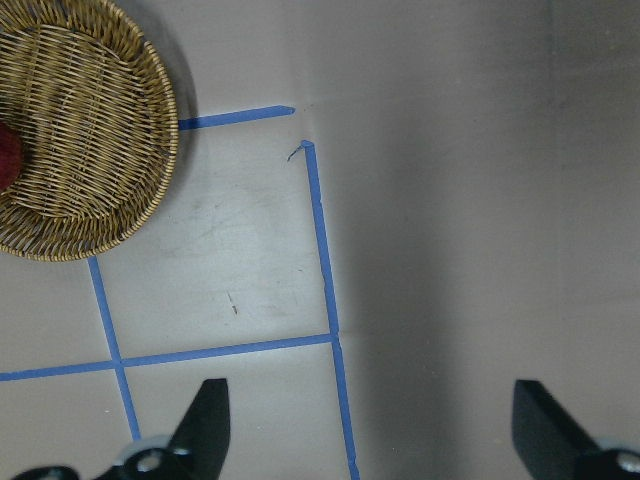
Input: Determine whether pixel x=474, y=56 is positioned at a distance of less than 200 millimeters from the camera. True or false?
Output: False.
Input: Please tell me the depth of pixel x=488, y=138 as seen from the camera. Answer in mm. Roughly is fine.
Output: 446 millimeters.
Input: Looking at this photo, is pixel x=509, y=241 or pixel x=140, y=58 farther from where the picture was taken?
Output: Pixel x=509, y=241.
